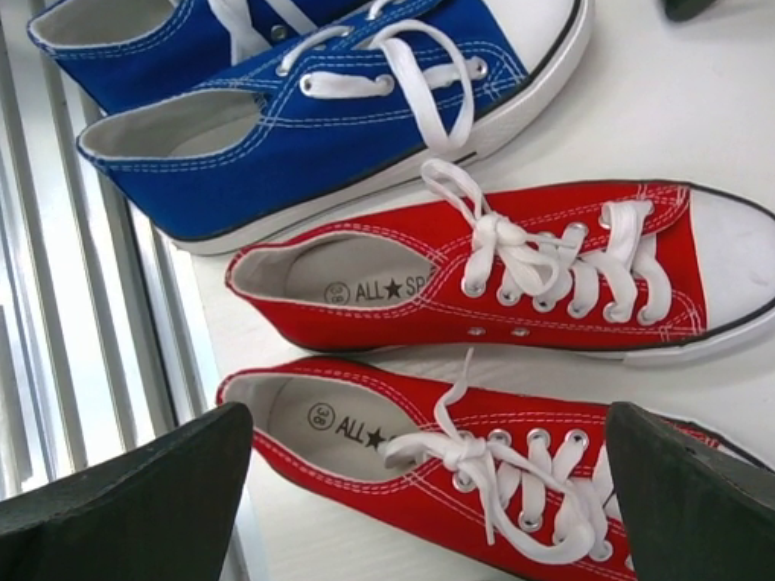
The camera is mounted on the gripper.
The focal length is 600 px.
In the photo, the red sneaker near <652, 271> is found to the right of the gripper.
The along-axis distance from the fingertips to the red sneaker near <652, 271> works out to 4 inches.
